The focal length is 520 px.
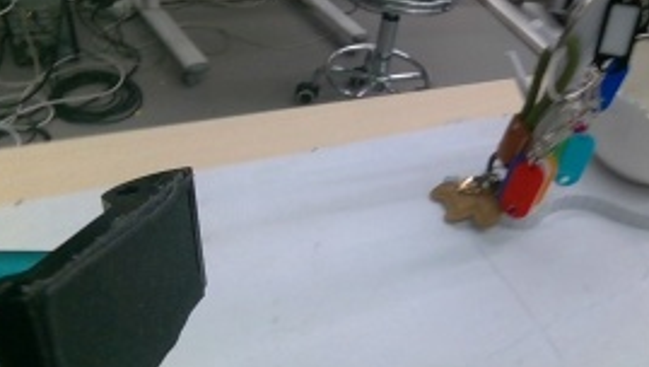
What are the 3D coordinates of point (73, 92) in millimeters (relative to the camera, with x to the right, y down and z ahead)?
(-650, -240, 1460)

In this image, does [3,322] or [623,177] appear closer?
[3,322]

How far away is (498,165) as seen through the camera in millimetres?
375

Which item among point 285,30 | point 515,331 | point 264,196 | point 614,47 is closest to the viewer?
point 614,47

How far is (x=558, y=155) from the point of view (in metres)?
0.35

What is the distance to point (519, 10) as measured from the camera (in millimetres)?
2241

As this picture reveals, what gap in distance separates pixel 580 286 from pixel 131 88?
54.57 inches

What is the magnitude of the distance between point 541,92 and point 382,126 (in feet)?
0.62

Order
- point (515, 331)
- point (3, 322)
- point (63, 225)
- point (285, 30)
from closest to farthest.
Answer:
point (3, 322) < point (515, 331) < point (63, 225) < point (285, 30)

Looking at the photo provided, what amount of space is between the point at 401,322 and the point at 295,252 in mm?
82

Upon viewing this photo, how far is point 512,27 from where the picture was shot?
84.01 inches

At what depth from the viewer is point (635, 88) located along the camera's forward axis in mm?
415

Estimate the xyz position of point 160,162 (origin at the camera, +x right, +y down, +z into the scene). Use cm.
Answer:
(-12.0, -1.6, 40.9)

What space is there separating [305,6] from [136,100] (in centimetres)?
85.5

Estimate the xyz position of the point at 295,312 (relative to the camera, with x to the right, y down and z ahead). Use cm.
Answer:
(-1.5, 7.5, 31.5)

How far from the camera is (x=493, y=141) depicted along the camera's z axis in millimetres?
465

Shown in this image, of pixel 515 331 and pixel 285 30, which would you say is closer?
pixel 515 331

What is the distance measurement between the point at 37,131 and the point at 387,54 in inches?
35.05

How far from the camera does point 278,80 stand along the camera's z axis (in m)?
1.63

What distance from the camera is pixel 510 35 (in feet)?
7.00

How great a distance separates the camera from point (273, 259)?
0.34 metres

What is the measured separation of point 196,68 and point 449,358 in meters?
1.37

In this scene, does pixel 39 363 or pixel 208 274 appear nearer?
pixel 39 363
